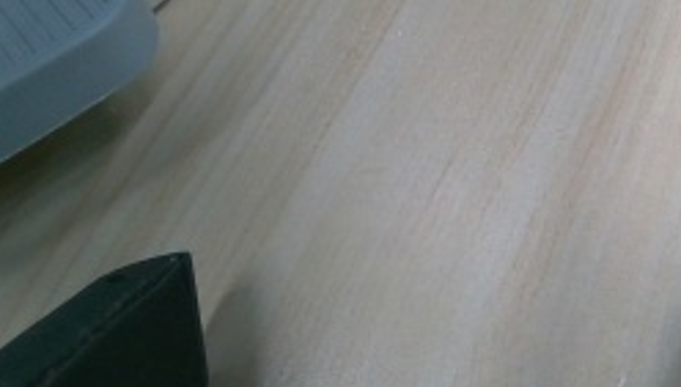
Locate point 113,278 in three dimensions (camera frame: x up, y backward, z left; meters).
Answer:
(-0.011, -0.077, 0.028)

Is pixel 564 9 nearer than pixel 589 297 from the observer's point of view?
No

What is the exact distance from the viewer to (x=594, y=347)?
91 millimetres

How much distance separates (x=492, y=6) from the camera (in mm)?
134

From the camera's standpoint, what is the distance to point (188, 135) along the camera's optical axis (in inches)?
4.89

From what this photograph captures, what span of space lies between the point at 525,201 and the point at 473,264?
16 mm

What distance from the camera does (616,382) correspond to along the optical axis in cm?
8.8

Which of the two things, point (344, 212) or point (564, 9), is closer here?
point (344, 212)

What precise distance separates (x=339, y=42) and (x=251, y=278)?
0.186 ft

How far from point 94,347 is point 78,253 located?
5.3cm

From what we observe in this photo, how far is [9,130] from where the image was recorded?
0.315ft

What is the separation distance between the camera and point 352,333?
0.322 feet

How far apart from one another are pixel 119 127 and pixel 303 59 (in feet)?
0.130

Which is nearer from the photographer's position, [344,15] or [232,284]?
[232,284]

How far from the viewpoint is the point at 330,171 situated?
0.380 feet

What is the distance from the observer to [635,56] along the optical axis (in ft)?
0.400

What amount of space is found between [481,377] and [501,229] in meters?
0.027

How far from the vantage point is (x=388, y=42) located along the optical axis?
0.131 meters

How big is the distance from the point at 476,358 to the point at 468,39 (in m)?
0.071

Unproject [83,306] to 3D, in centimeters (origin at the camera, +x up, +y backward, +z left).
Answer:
(-1.3, -7.1, 2.8)

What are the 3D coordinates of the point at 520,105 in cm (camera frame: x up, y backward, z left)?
(1.8, -11.9, -3.7)
